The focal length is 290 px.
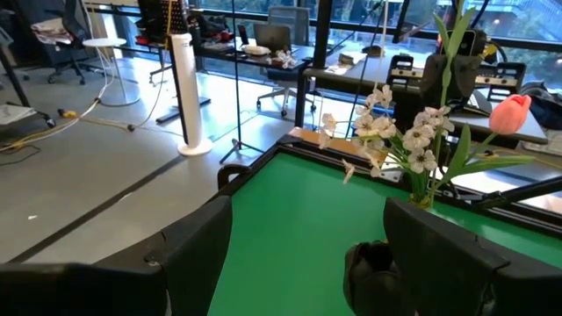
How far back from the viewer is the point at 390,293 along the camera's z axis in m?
0.117

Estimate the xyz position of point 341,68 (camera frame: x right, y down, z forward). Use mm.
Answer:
(217, -348, 1077)

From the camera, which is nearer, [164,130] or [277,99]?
[164,130]

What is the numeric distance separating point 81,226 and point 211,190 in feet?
2.577

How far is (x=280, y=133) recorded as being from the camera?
274.1 centimetres

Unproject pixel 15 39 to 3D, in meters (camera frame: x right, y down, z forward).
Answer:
(-3.224, -1.452, 3.397)

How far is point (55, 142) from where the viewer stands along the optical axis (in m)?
2.423

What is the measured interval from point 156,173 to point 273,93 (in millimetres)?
1668

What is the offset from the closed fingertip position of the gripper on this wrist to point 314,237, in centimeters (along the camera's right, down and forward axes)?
(5.0, 13.0, 44.4)

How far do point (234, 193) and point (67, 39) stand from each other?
13.271 ft

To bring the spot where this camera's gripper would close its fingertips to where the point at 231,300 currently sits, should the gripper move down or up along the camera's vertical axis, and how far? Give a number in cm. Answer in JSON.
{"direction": "down", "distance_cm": 19.7}

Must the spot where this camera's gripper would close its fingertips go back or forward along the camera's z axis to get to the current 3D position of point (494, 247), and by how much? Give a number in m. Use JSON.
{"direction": "back", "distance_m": 0.044}

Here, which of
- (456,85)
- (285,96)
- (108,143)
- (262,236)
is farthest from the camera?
(285,96)

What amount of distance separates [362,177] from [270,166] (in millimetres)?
240

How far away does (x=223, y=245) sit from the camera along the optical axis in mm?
92

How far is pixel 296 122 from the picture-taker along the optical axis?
8.603ft

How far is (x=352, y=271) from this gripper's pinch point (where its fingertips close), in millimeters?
40

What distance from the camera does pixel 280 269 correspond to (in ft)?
1.601

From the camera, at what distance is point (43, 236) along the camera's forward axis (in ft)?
5.180

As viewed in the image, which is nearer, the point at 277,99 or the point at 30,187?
the point at 30,187

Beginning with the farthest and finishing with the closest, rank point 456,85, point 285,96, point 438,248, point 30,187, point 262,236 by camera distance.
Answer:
point 285,96 > point 30,187 > point 262,236 > point 456,85 > point 438,248

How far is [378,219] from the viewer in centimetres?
60.4

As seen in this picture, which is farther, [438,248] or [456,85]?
[456,85]

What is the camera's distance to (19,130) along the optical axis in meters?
2.520

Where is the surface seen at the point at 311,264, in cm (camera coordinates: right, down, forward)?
(4.9, 18.3, 50.1)

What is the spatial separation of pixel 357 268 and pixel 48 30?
455.0cm

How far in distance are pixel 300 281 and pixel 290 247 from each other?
0.071m
